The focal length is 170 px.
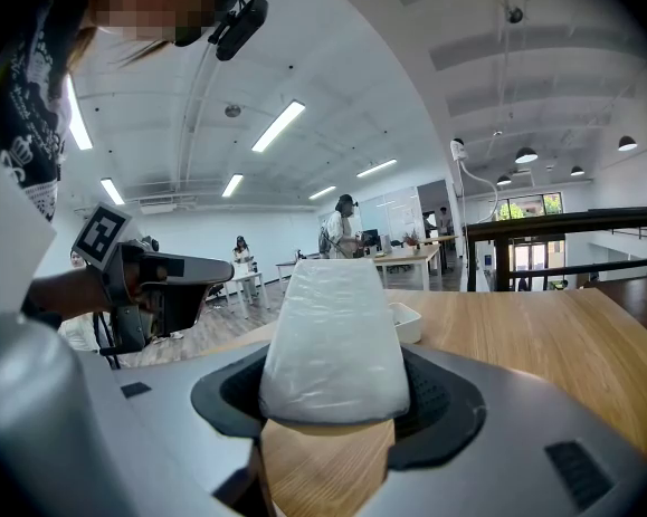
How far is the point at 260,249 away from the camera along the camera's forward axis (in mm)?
5566

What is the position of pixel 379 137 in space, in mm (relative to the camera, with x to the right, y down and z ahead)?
(1458, -3267, 3865)

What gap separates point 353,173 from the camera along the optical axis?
18.396 feet

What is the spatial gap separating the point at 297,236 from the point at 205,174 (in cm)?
361.6

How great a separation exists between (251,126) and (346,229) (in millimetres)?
2908

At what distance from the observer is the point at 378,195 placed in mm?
5218

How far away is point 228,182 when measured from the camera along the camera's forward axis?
347.3cm

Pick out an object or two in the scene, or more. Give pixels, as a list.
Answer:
- pack (334,344)

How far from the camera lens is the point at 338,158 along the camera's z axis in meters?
4.822

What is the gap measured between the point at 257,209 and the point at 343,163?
3.284 metres

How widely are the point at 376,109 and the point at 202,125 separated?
3.400 meters

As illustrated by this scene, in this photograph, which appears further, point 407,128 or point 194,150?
point 407,128

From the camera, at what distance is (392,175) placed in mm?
4788

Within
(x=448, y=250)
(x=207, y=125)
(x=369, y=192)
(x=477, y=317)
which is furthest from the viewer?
(x=369, y=192)

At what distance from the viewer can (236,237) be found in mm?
5161

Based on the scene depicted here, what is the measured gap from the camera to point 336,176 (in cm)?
592.6

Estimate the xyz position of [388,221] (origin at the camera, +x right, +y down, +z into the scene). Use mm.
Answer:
(2065, -1193, 5127)

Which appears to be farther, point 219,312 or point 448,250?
point 448,250
